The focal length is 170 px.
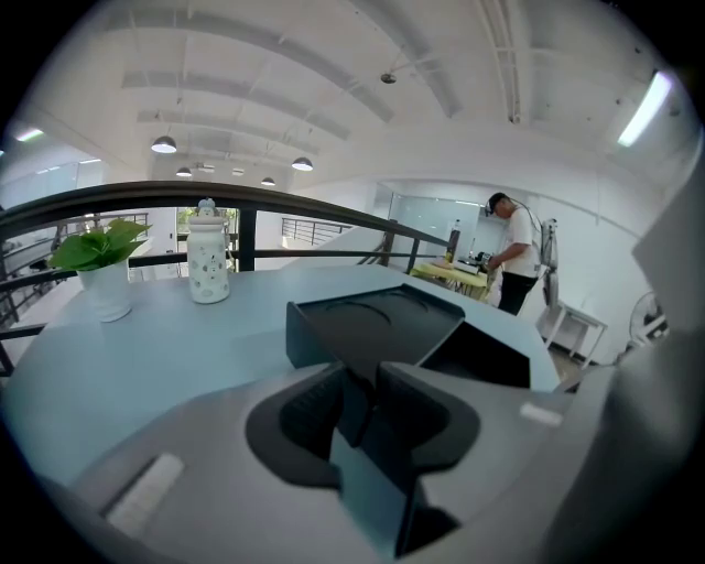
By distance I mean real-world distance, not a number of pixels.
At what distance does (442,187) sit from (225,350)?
16.445 ft

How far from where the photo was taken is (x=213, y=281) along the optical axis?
260 mm

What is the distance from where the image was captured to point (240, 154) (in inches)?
158.55

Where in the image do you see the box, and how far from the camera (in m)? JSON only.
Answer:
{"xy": [375, 315], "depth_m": 0.214}

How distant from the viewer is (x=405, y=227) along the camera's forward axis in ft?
4.23

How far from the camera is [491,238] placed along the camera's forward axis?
14.906 ft

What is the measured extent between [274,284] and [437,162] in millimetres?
3811

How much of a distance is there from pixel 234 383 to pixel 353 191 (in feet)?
16.10

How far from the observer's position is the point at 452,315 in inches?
9.89

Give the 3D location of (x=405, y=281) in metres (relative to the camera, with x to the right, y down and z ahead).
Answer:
(0.220, 0.005, 0.718)

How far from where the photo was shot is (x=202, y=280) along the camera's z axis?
0.802 feet

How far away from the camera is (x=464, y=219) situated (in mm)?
4049

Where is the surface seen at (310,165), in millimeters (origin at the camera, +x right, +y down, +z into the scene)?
(-1104, -2748, 3444)

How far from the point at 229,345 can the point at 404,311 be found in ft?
0.85

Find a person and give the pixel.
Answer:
(508, 247)

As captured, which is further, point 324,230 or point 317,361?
point 324,230

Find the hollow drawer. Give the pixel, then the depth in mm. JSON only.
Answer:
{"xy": [486, 358], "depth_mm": 220}

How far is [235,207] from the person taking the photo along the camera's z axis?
46.7cm

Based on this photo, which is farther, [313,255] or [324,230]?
[324,230]

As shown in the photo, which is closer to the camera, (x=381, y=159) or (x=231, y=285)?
(x=231, y=285)
